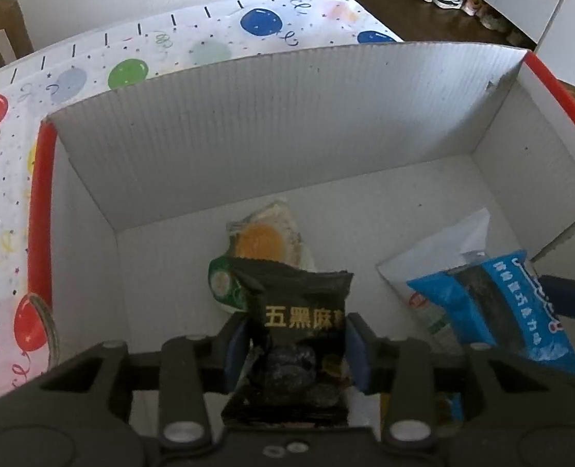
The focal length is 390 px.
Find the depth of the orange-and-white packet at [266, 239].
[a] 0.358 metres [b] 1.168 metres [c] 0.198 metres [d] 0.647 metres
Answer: c
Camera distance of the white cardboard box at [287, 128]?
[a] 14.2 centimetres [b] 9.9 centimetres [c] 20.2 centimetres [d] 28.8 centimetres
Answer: c
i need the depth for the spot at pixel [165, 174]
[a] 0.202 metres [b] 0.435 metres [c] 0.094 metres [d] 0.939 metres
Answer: a
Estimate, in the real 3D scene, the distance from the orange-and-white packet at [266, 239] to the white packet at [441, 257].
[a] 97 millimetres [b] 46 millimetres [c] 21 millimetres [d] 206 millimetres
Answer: a
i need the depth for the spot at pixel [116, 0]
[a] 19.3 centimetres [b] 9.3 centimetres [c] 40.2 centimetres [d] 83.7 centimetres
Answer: d
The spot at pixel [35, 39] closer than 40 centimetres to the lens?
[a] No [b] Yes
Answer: a
